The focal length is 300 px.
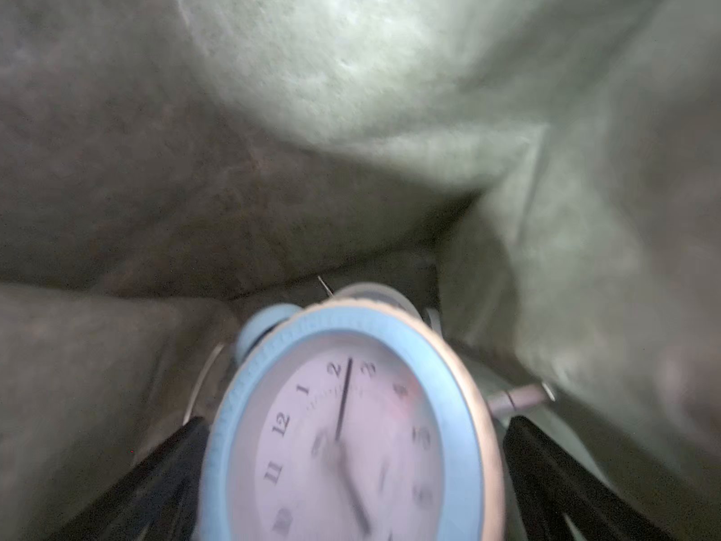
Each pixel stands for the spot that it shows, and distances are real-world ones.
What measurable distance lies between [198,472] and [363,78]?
12.5cm

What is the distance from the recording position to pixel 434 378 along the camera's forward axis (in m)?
0.081

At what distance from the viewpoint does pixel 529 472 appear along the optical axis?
85 millimetres

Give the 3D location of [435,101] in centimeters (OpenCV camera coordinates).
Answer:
(2.6, -5.5, 10.5)

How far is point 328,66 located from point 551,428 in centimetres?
15.1

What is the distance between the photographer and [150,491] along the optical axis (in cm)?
7.0

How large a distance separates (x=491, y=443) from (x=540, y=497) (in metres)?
0.026

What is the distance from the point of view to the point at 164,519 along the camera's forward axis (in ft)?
0.266

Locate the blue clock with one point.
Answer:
(343, 469)

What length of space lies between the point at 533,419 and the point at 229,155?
6.53 inches

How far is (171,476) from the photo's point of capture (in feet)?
0.254

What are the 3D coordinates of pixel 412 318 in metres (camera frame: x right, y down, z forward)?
(0.015, 0.013, 0.090)

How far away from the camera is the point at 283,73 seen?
0.321ft

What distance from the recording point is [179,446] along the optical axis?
8.2 cm

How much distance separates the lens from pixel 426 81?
9.8 centimetres

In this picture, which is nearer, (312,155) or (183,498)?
(183,498)
